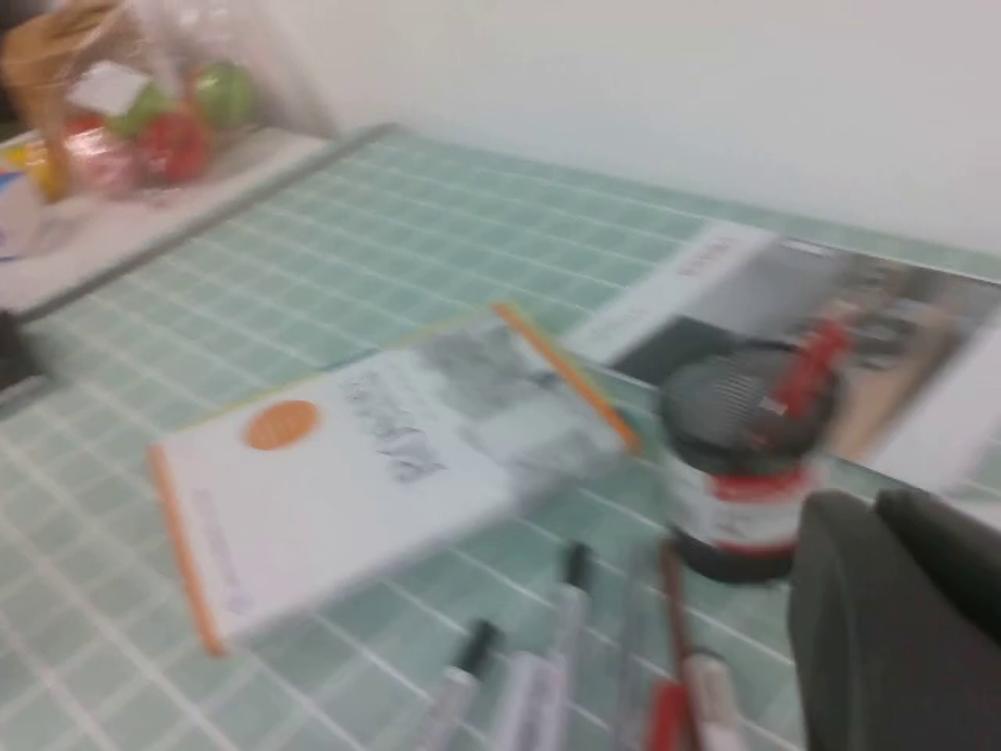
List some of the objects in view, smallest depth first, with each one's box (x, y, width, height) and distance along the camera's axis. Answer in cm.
1. white marker: [682, 651, 66, 100]; 44.0 cm
2. gray pen: [612, 546, 32, 205]; 44.6 cm
3. white marker: [488, 652, 58, 99]; 44.9 cm
4. red plastic object: [646, 681, 41, 70]; 45.0 cm
5. black cylindrical container: [658, 343, 180, 241]; 45.9 cm
6. white marker: [535, 543, 56, 208]; 47.2 cm
7. white marker: [413, 621, 87, 130]; 47.3 cm
8. black plastic object: [658, 341, 180, 243]; 47.8 cm
9. white book: [150, 305, 488, 349]; 55.8 cm
10. white book: [563, 222, 438, 271]; 59.2 cm
11. green toy fruit: [106, 81, 71, 58]; 112.0 cm
12. red toy fruit: [138, 111, 72, 72]; 112.2 cm
13. green toy fruit: [189, 61, 68, 69]; 118.3 cm

